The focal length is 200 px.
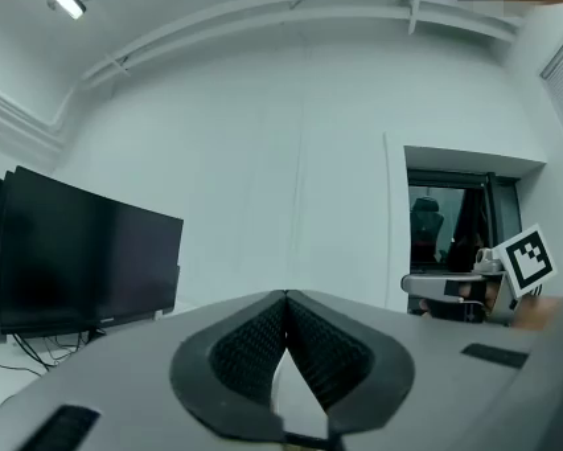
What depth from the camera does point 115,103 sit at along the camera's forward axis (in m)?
1.86

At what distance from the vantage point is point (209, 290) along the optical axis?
117.4cm

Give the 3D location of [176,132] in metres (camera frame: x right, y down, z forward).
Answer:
(-0.886, -0.747, 1.438)

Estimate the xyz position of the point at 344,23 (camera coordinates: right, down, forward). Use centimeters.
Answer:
(57.7, -182.8, 121.7)

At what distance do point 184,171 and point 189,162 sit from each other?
7.9 cm

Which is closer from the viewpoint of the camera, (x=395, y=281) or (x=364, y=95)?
(x=395, y=281)

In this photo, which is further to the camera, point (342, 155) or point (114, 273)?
point (342, 155)

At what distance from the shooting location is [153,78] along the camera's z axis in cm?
171.5

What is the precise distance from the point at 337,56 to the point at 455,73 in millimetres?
953

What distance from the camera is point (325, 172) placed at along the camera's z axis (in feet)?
3.55

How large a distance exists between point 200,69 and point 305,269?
203.2 cm

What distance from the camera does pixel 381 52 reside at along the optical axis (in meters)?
1.10

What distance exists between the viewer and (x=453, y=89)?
36.97 inches

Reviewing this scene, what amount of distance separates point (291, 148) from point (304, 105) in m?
0.35

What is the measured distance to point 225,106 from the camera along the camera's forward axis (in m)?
1.35

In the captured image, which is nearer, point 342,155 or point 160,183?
point 342,155

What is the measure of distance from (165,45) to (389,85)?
203.1 centimetres

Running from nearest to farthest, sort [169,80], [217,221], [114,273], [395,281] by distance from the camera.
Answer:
[114,273], [395,281], [217,221], [169,80]

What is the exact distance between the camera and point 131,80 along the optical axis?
1.87 metres

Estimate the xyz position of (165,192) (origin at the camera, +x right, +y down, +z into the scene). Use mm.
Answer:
(-870, -227, 1369)

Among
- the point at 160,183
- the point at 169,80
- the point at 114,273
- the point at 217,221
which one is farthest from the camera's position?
the point at 169,80

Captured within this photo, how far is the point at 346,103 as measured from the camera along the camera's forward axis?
110.7 centimetres

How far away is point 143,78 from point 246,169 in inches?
84.88
